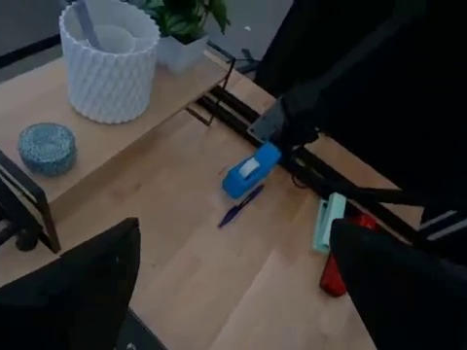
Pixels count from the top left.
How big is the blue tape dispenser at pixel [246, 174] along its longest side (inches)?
5.3 in
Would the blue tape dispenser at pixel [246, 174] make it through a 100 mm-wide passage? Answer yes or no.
yes
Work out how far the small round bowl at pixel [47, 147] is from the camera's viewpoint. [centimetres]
36.1 cm
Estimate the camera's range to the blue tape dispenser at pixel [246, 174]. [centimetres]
59.1 cm
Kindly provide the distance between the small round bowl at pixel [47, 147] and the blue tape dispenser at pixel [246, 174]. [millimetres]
347 mm
